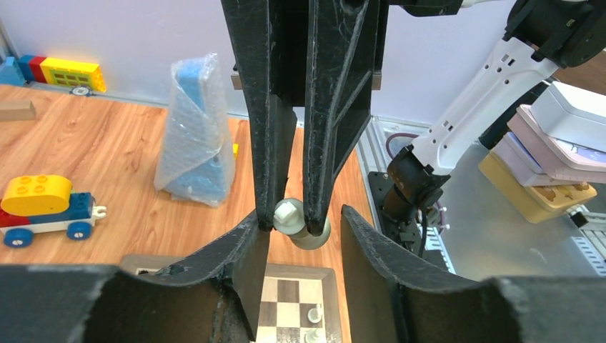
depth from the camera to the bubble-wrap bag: 45.4 centimeters
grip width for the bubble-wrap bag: 8.8 centimeters
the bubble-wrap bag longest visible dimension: 22.5 centimeters
